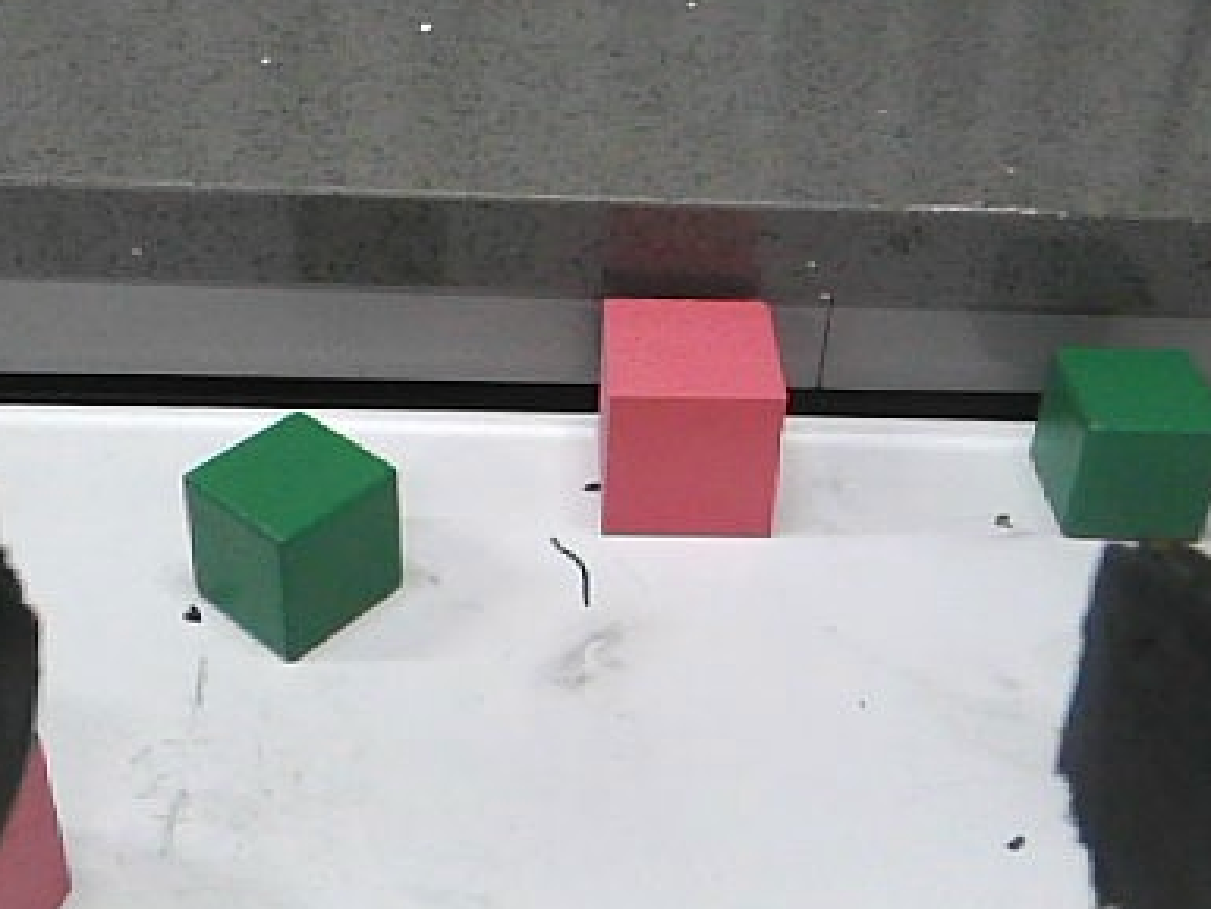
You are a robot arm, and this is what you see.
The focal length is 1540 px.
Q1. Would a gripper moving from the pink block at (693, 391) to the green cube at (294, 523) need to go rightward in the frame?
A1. no

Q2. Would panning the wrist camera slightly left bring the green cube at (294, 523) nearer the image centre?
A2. yes

